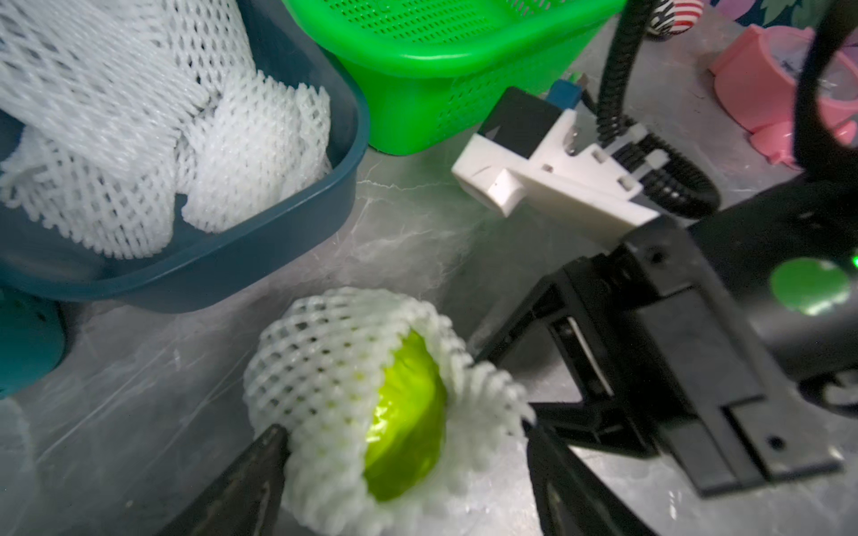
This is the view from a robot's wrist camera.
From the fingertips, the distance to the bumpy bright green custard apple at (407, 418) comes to 0.6 centimeters.
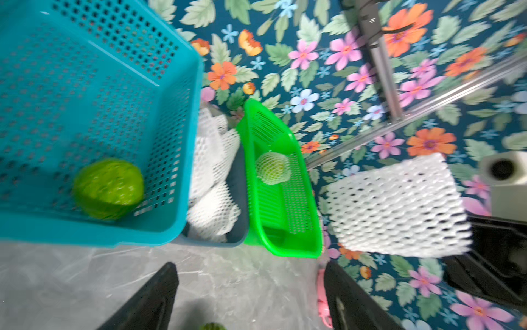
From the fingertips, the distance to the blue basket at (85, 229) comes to 14.8 centimeters.
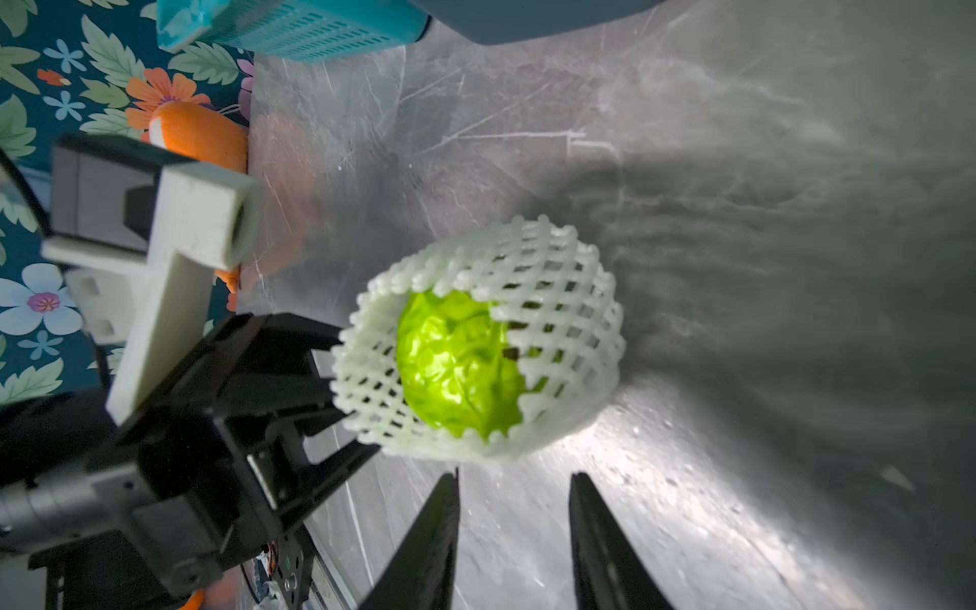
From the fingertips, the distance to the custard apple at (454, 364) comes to 3.6 centimeters.
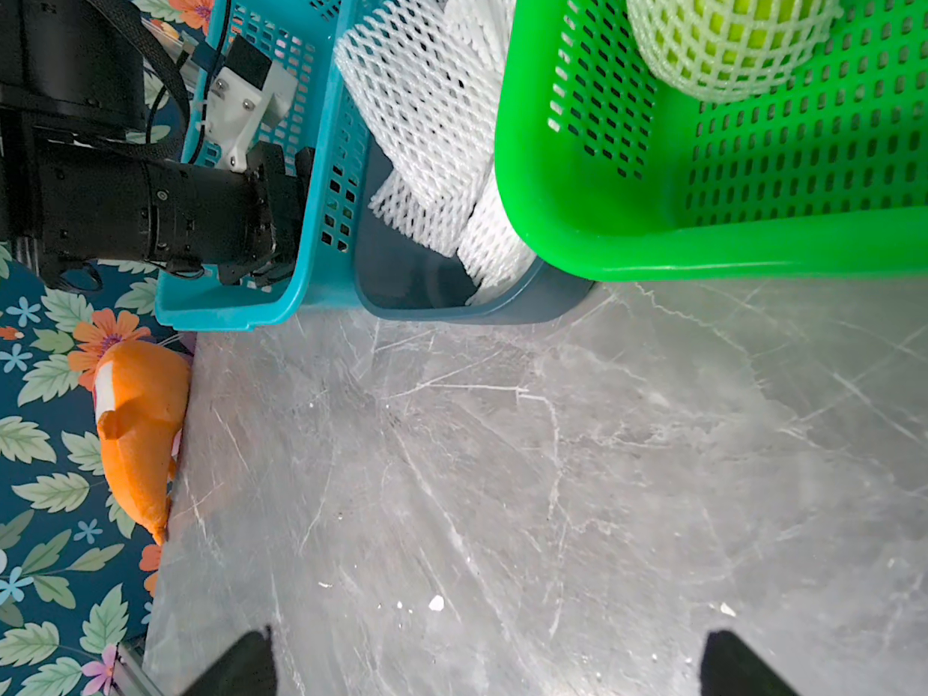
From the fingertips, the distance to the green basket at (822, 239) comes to 13.0 centimeters.
